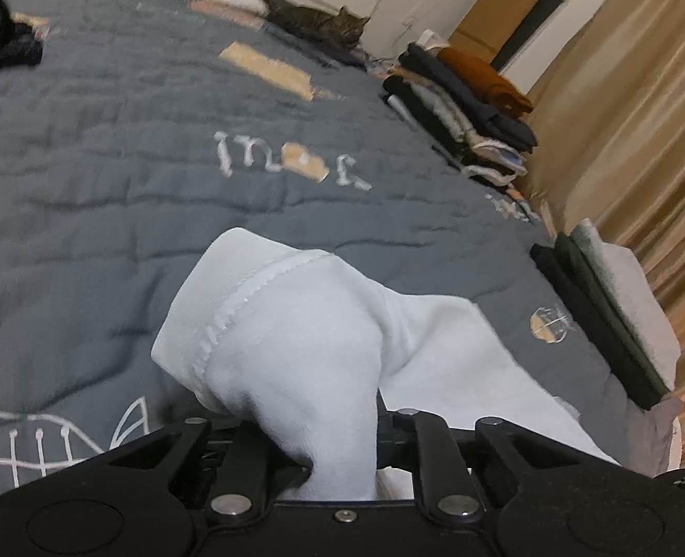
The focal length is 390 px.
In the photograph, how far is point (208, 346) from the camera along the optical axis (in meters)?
0.101

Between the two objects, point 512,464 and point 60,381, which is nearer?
point 512,464

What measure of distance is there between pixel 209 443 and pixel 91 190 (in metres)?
0.215

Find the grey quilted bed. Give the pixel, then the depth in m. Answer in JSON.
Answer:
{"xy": [75, 175], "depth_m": 0.219}

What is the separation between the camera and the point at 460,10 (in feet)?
5.613

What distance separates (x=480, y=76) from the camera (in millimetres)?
743

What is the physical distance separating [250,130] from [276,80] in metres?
0.290

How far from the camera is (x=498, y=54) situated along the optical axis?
1.658m

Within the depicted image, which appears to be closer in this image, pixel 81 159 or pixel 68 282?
pixel 68 282

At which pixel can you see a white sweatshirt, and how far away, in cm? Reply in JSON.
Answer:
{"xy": [304, 340], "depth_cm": 10.1}

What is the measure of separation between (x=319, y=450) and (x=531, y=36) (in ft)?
7.043

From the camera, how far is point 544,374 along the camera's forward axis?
14.78 inches

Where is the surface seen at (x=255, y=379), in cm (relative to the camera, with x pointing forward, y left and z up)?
(9.4, 2.2, -2.5)

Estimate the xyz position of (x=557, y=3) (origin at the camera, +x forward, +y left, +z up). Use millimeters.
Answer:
(1387, -1079, 1423)

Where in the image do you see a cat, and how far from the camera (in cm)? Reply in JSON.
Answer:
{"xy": [325, 21], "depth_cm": 118.9}

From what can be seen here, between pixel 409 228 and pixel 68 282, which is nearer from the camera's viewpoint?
pixel 68 282

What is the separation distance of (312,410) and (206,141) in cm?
31.9

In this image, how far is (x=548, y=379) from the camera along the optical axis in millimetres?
371

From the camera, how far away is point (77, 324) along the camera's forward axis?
0.157m

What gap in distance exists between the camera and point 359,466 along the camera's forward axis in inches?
3.49
